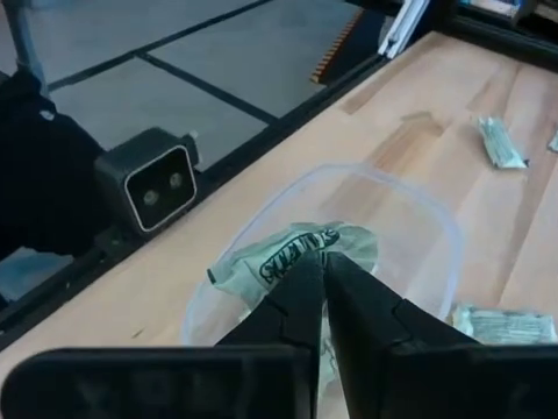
1. which is nearer, the tub at x=420, y=215 or the surface at x=49, y=168
the tub at x=420, y=215
2. Tell me the distance from the camera to the surface at x=297, y=200.
26.2 cm
3. What's the depth of the surface at x=552, y=253 in this frame?
24.0 cm
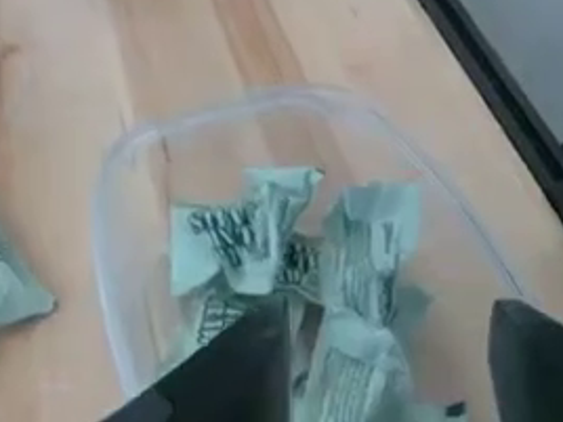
4. which is nearer, the surface at x=341, y=9 or the surface at x=551, y=219
the surface at x=551, y=219
5. Tell me the distance from the camera to the surface at x=301, y=114.
26.6 cm
6. What's the depth of the surface at x=15, y=351 in this frame?
19.8 cm
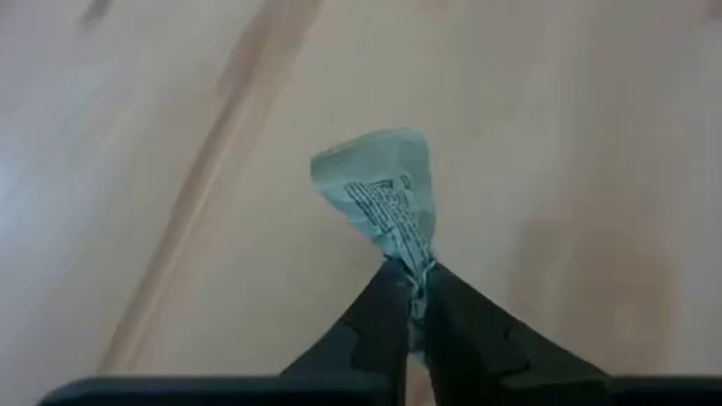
7. which is nearer, the surface at x=672, y=287 or the surface at x=67, y=168
the surface at x=672, y=287
8. Tell me the distance from the camera to the surface at x=307, y=167.
13.9 cm
9. What's the depth of the surface at x=129, y=195 in this frame?
14.1 cm
